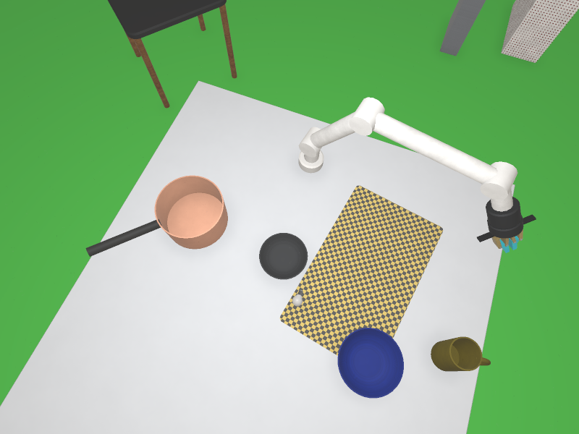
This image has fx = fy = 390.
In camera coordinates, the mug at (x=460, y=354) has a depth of 36 inches.
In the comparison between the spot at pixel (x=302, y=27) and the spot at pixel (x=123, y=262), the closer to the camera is the spot at pixel (x=123, y=262).
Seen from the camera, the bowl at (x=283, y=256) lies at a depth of 40 inches.
